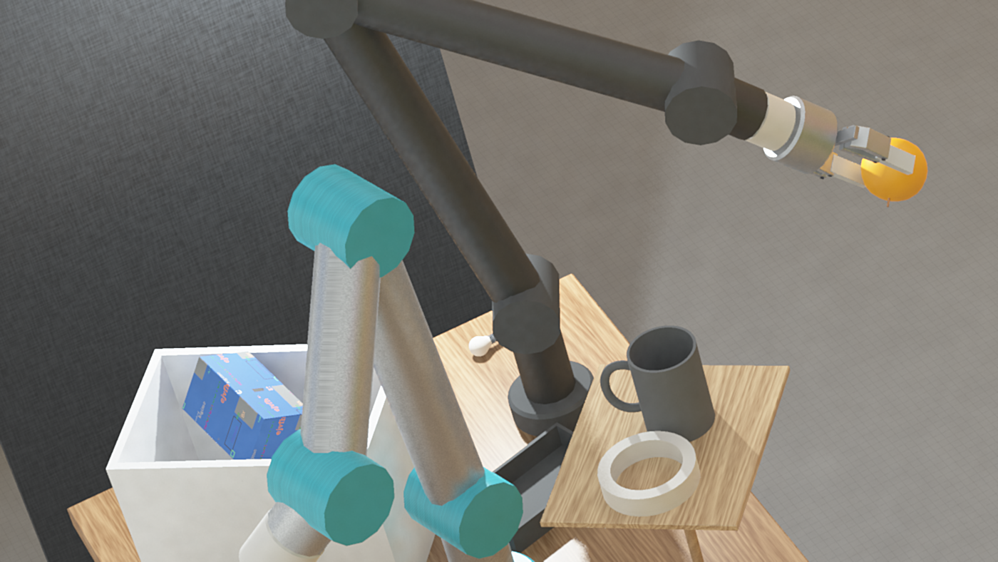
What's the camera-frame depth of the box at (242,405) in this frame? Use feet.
15.8ft
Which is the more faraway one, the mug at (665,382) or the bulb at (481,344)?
the bulb
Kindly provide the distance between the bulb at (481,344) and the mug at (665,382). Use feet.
2.4ft
